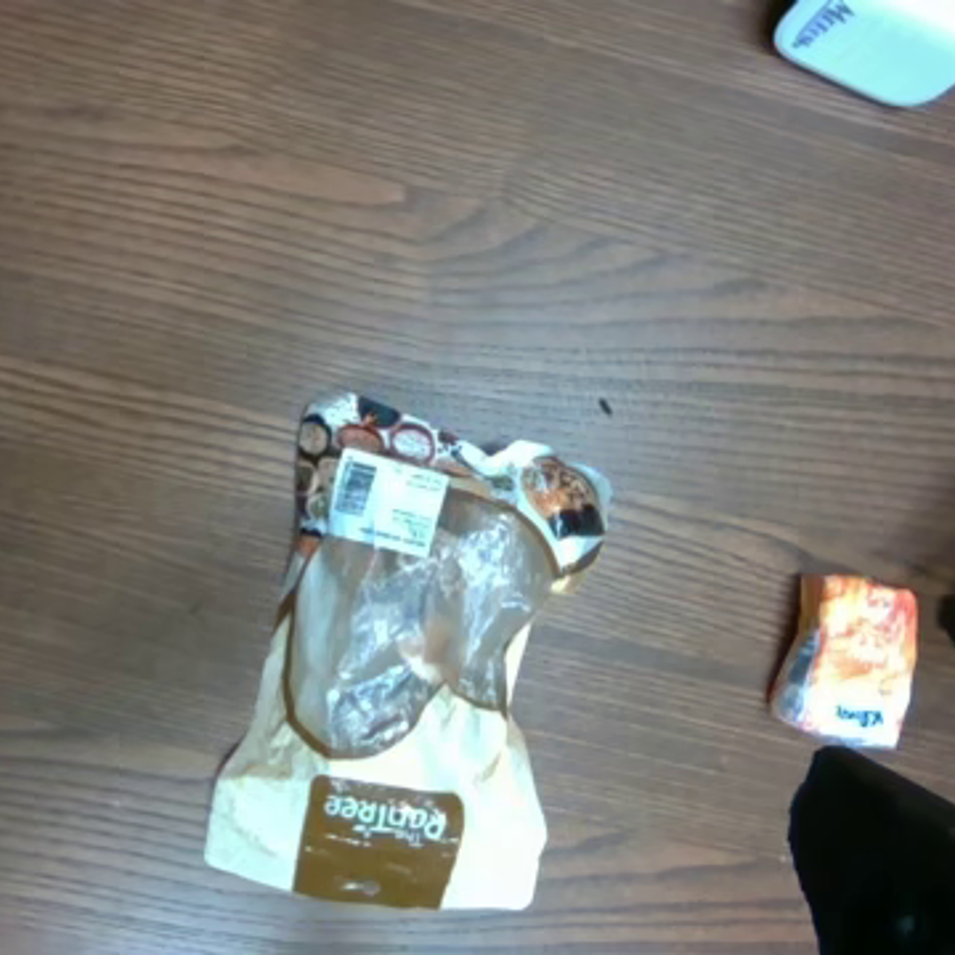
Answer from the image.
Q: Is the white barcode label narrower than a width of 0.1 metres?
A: Yes
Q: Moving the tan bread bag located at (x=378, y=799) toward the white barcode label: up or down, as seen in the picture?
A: up
